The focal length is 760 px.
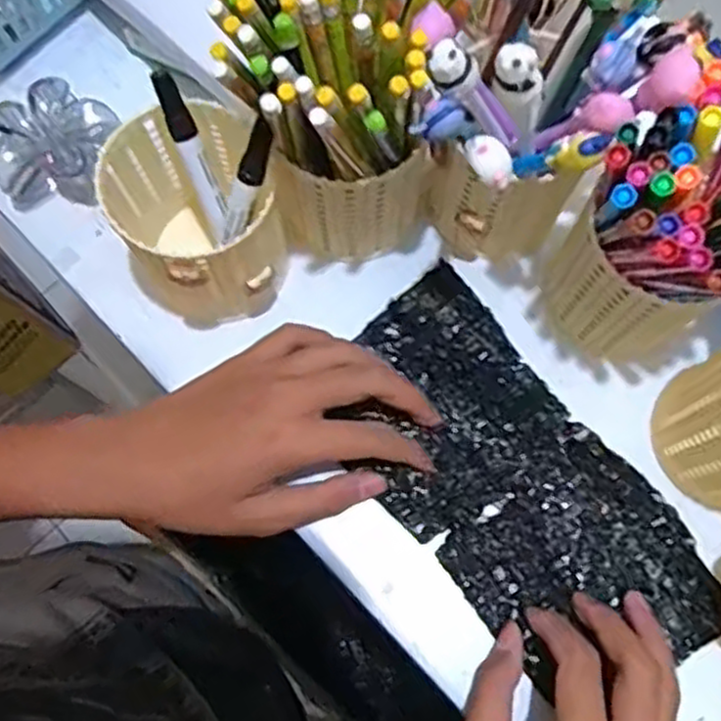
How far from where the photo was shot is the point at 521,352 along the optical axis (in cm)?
43.2

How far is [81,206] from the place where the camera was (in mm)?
462

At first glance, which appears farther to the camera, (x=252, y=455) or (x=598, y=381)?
(x=598, y=381)

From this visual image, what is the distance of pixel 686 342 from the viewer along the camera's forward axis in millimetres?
441

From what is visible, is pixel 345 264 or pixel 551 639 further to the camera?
pixel 345 264

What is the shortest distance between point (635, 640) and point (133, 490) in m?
0.26

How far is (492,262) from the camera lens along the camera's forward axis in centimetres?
46.2

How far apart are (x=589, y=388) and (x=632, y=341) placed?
36 millimetres

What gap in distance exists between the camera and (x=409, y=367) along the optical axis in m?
0.44

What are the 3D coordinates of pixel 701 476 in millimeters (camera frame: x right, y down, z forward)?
(236, 80, 526)

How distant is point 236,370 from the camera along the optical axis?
0.41 meters

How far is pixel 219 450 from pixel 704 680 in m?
0.28

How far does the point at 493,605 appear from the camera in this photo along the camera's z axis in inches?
16.03

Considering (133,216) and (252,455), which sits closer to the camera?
(252,455)

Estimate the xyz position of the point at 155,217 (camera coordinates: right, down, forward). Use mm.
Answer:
(-124, -86, 461)

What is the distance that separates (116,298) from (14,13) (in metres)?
0.18

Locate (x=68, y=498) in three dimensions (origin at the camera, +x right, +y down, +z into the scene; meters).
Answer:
(-0.146, 0.069, 0.384)

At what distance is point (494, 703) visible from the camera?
373 millimetres

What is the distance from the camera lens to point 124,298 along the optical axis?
0.46 meters

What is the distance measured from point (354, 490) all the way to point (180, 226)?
0.645ft

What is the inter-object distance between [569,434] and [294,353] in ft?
0.52
